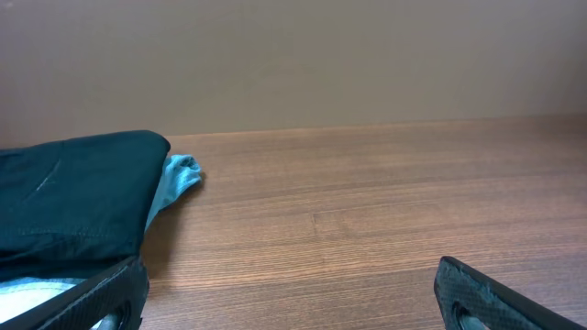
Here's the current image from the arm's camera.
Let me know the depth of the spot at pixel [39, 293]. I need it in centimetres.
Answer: 24.4 cm
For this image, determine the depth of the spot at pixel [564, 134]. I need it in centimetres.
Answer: 58.7 cm
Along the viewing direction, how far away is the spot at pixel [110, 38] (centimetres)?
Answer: 49.2 cm
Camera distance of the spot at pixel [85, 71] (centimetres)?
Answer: 51.5 cm
